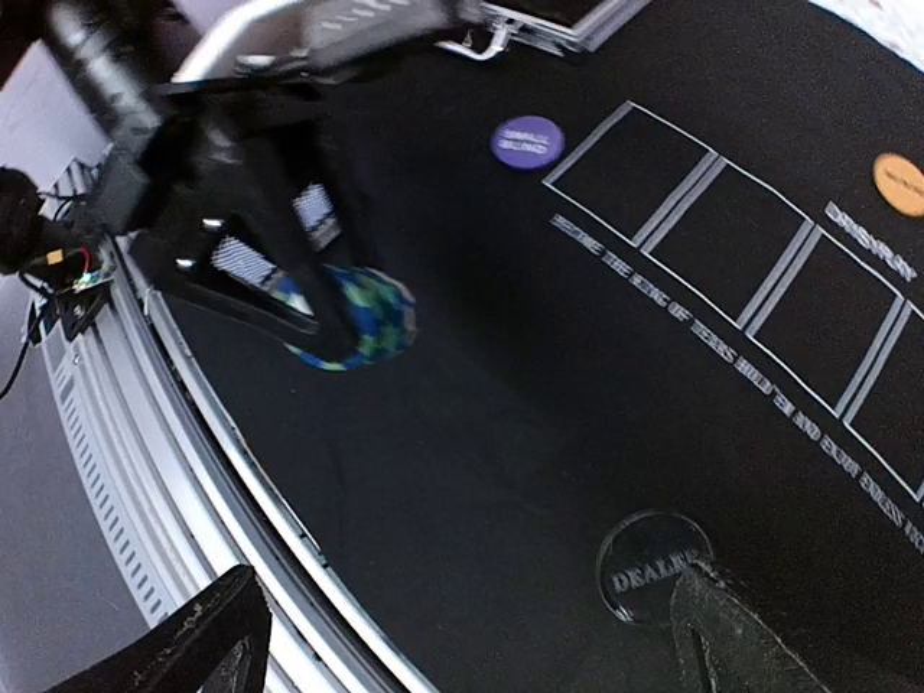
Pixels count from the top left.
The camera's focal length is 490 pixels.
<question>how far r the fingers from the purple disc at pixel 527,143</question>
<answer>Estimated at 0.288 m.</answer>
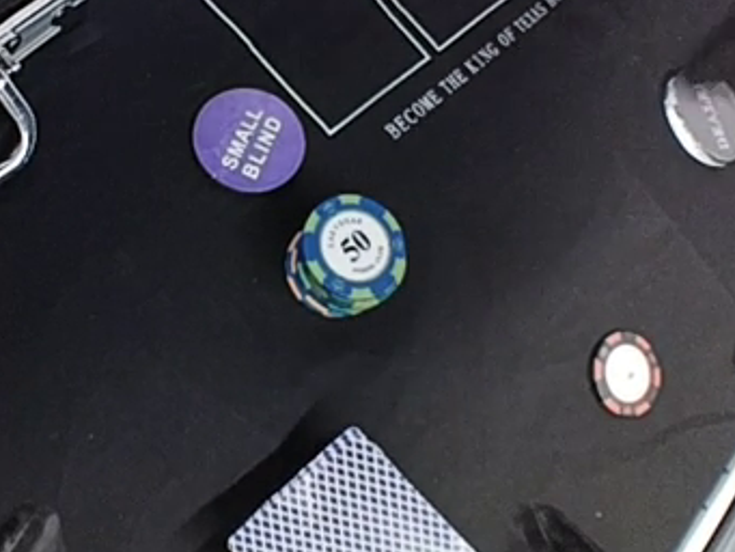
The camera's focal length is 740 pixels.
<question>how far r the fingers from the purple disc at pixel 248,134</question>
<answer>Estimated at 0.222 m.</answer>
